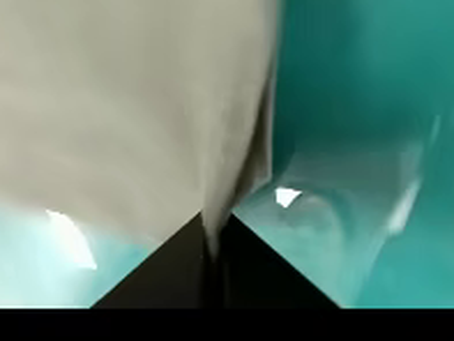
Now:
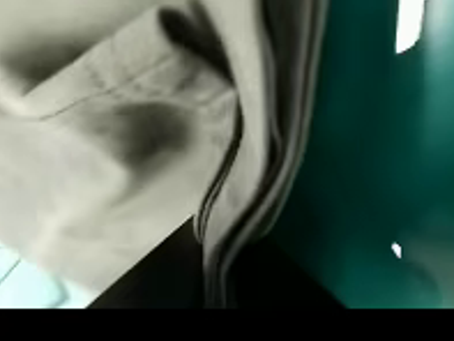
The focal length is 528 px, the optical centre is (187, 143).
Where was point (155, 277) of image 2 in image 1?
on the gripper
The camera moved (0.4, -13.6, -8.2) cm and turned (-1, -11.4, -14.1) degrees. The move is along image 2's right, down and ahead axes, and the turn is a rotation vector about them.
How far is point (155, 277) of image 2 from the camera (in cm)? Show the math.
Same point in image 1: it moves with the camera, so can't triangulate
Depth by eye ≈ 11.8 cm
